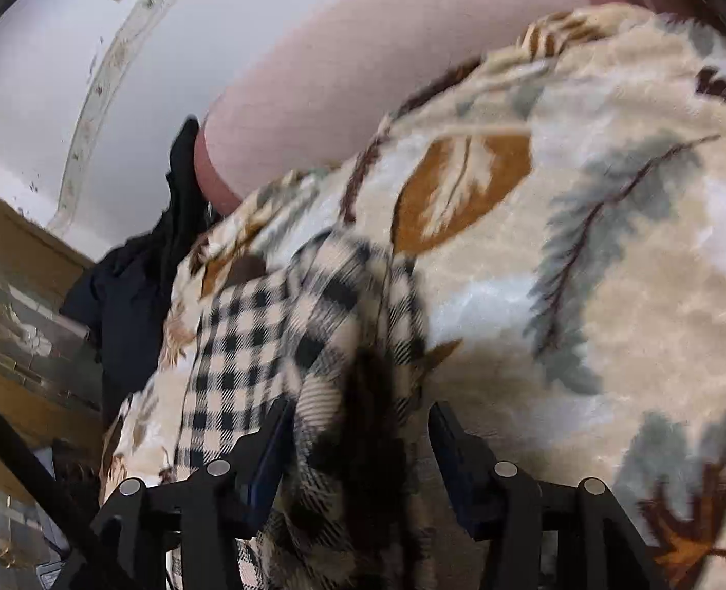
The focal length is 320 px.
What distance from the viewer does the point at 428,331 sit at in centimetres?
18.5

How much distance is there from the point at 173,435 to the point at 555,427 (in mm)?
429

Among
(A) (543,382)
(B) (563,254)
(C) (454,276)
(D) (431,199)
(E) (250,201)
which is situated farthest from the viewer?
(E) (250,201)

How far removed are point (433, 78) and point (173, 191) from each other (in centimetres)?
53.2

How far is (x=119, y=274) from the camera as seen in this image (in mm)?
518

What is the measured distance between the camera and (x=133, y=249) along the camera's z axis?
55.0 centimetres

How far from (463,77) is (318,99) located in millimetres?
198

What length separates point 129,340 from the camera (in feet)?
1.60

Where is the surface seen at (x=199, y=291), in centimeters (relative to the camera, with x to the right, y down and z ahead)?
(-27.9, -1.0, 49.2)

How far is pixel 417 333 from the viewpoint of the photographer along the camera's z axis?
18.6 centimetres

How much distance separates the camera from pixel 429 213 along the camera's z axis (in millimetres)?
246

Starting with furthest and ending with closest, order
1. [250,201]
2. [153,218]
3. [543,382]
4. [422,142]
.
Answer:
[153,218]
[250,201]
[422,142]
[543,382]

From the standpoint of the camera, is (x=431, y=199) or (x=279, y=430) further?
(x=431, y=199)

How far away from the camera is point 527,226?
179 millimetres

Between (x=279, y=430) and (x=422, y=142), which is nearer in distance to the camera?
(x=279, y=430)

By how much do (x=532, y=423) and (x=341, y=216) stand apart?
27.3 centimetres

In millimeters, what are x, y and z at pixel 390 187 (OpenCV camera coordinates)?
(28, -108, 303)

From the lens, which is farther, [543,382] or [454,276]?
[454,276]

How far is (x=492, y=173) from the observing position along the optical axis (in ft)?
0.71

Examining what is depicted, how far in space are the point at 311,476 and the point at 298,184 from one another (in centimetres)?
43.3

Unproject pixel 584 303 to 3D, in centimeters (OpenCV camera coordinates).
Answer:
(11.5, 0.2, 13.5)

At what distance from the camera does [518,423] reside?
129mm

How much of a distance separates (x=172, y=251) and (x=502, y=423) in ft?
2.04
